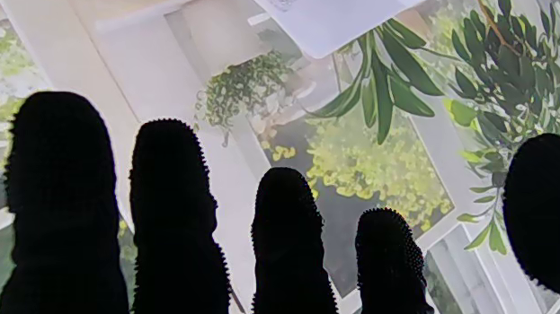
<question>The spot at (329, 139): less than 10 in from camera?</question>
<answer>no</answer>
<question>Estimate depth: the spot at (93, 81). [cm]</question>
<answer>40.3 cm</answer>
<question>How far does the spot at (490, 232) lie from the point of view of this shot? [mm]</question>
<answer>566 mm</answer>
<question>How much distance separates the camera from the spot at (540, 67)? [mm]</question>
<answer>694 mm</answer>
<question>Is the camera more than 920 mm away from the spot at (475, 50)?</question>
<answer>no</answer>
